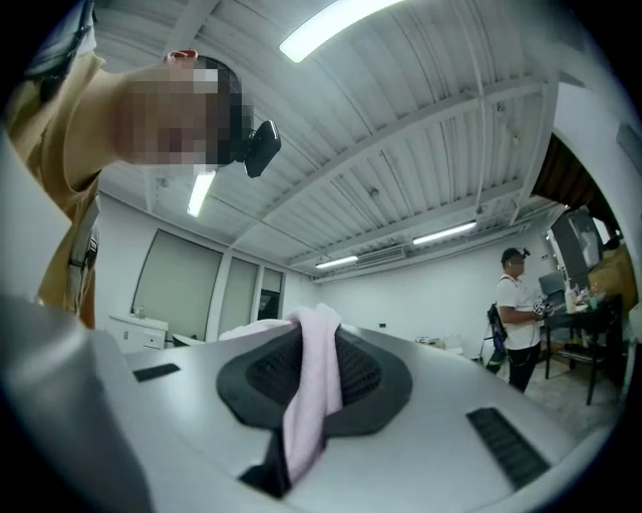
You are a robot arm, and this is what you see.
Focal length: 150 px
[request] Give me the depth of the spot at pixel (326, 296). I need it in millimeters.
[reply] Looks like 5062mm.
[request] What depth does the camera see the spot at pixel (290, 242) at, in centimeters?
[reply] Close to 348.3cm.
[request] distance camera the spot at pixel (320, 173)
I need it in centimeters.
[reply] Looks like 164.2cm.
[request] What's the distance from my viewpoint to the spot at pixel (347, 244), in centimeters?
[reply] Approximately 321.3cm.
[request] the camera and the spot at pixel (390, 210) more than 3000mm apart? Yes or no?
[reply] no
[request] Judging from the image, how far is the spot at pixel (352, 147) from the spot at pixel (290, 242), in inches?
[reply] My estimate is 97.8in.
